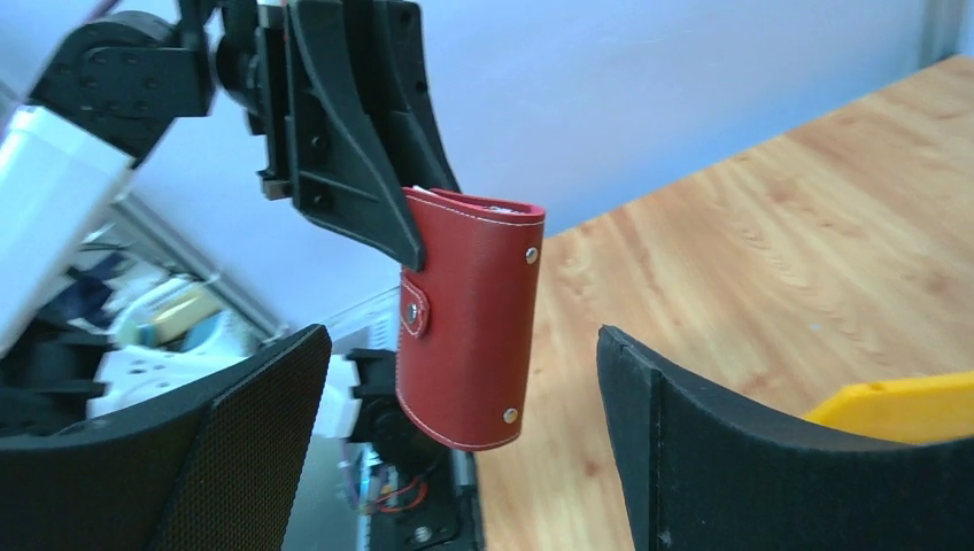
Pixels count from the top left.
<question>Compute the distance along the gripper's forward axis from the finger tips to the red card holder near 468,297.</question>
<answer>33 mm.</answer>
